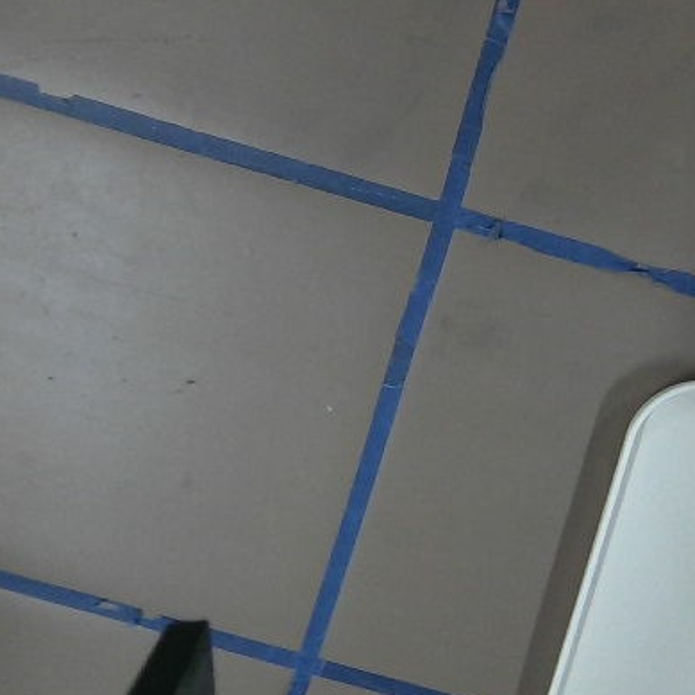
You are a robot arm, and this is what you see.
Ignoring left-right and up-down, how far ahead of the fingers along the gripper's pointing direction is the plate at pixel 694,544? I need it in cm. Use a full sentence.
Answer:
For the fingertips to be even with the plate at pixel 694,544, the arm must advance 23.6 centimeters.
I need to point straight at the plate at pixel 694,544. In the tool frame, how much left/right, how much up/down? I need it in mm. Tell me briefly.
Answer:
It's 130 millimeters right and 70 millimeters down.
